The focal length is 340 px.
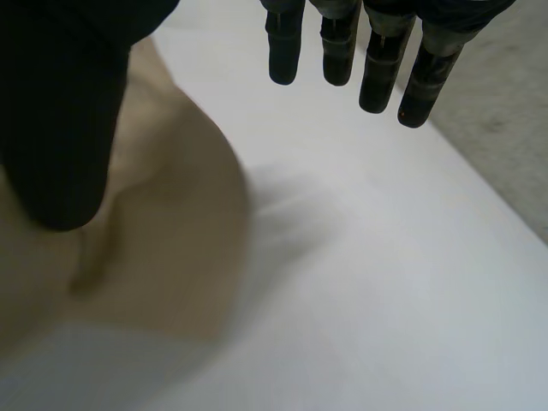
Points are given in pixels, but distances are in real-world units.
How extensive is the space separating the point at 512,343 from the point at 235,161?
0.324 m

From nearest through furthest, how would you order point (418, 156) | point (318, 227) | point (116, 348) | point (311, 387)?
point (116, 348) → point (311, 387) → point (318, 227) → point (418, 156)

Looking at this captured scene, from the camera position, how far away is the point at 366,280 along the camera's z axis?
27.0cm

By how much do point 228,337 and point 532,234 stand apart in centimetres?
61.3

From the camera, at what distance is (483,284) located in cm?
36.9

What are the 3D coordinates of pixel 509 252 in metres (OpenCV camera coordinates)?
(0.331, 0.069, 0.464)

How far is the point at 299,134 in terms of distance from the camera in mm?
350

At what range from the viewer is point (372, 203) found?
34.5cm

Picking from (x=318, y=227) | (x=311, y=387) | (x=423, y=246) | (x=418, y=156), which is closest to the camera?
(x=311, y=387)

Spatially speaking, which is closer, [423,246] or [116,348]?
[116,348]

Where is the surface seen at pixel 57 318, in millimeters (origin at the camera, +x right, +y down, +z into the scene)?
(-96, 52, 151)

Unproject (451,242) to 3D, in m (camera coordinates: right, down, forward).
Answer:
(0.209, 0.046, 0.388)

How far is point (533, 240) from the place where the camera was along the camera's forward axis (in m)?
0.561

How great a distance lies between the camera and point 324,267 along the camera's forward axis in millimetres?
255

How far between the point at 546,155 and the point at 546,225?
0.120 meters

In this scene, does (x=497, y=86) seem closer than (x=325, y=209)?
No

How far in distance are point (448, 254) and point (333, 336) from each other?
21.3 centimetres

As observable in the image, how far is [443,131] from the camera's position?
637 mm

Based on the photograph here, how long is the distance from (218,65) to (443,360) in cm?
34.2

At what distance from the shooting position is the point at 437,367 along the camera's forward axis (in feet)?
0.834

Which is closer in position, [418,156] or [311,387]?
[311,387]

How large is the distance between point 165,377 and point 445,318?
24.8 centimetres

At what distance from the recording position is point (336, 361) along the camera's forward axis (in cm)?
21.1
